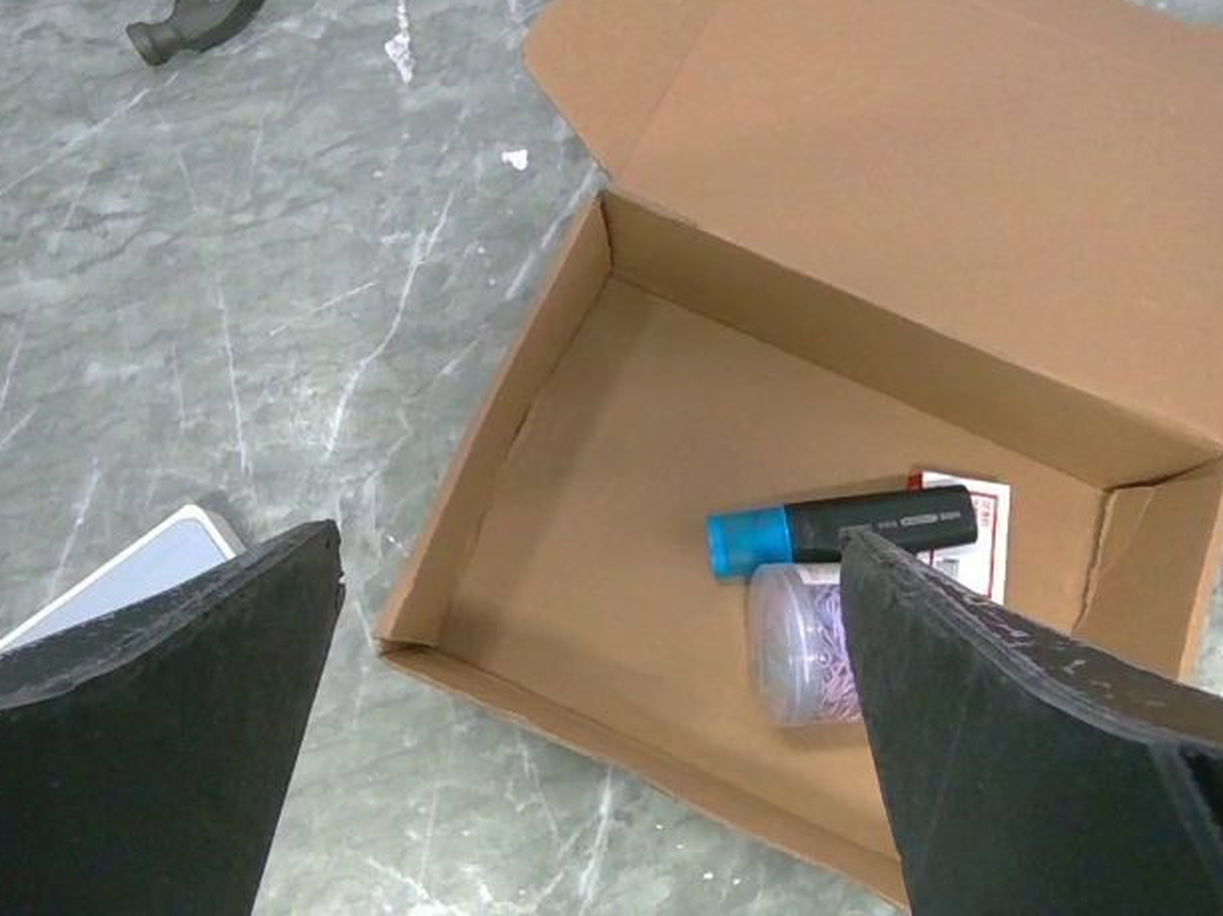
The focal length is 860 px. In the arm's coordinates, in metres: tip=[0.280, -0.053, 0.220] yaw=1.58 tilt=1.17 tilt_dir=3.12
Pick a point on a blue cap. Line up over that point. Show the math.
Blue cap: at (751, 543)
Going straight down, the gripper lands at: (574, 626)
Gap right in the picture: about 0.068 m
Gap up in the picture: about 0.031 m
Picture right, in the arm's axes = (cos(yaw), sin(yaw)) = (cos(1.58), sin(1.58)) = (-0.009, 1.000)
Picture up, in the arm's axes = (-sin(yaw), cos(yaw)) = (-1.000, -0.009)
Move = gap right * picture right + gap up * picture up = 0.068 * (-0.009, 1.000) + 0.031 * (-1.000, -0.009) = (-0.032, 0.068) m
Target = tip + move = (0.280, -0.053) + (-0.032, 0.068) = (0.248, 0.015) m
Length of the move = sqrt((-0.032)^2 + 0.068^2) = 0.075 m
Lined up already (within 0.02 m)? 0.075 >= 0.02, so no
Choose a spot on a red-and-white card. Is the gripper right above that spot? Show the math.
Red-and-white card: at (988, 501)
Going straight down, the gripper lands at: (574, 626)
Gap right in the picture: about 0.168 m
Gap up in the picture: about 0.051 m
Picture right, in the arm's axes = (cos(yaw), sin(yaw)) = (cos(1.58), sin(1.58)) = (-0.009, 1.000)
Picture up, in the arm's axes = (-sin(yaw), cos(yaw)) = (-1.000, -0.009)
Move = gap right * picture right + gap up * picture up = 0.168 * (-0.009, 1.000) + 0.051 * (-1.000, -0.009) = (-0.053, 0.168) m
Target = tip + move = (0.280, -0.053) + (-0.053, 0.168) = (0.227, 0.115) m
Length of the move = sqrt((-0.053)^2 + 0.168^2) = 0.176 m
Lined up (within 0.02 m)? 0.176 >= 0.02, so no
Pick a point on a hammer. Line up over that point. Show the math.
Hammer: at (198, 14)
Going straight down, the gripper lands at: (574, 626)
Gap right in the picture: about -0.181 m
Gap up in the picture: about 0.270 m
Picture right, in the arm's axes = (cos(yaw), sin(yaw)) = (cos(1.58), sin(1.58)) = (-0.009, 1.000)
Picture up, in the arm's axes = (-sin(yaw), cos(yaw)) = (-1.000, -0.009)
Move = gap right * picture right + gap up * picture up = -0.181 * (-0.009, 1.000) + 0.270 * (-1.000, -0.009) = (-0.268, -0.183) m
Target = tip + move = (0.280, -0.053) + (-0.268, -0.183) = (0.012, -0.236) m
Length of the move = sqrt((-0.268)^2 + (-0.183)^2) = 0.325 m
Lined up already (within 0.02 m)? 0.325 >= 0.02, so no
